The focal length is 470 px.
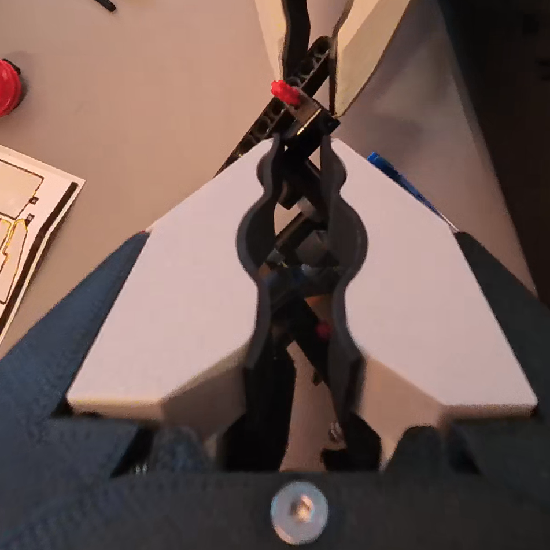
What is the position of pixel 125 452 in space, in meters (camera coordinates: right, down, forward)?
(-0.018, 0.021, 0.065)

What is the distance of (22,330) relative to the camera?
0.222 metres

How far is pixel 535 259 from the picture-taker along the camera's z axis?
0.167m

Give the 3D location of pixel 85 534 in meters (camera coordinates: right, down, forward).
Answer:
(-0.019, 0.025, 0.055)

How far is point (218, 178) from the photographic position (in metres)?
0.109

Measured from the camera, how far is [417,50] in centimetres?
19.3

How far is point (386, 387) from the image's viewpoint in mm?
70

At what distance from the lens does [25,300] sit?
0.734 feet

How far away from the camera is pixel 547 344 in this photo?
0.237 ft

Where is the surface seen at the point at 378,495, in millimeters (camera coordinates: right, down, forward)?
(12, 23, 55)

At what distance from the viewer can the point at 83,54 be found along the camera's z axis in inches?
9.23

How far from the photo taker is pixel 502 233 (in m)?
0.178
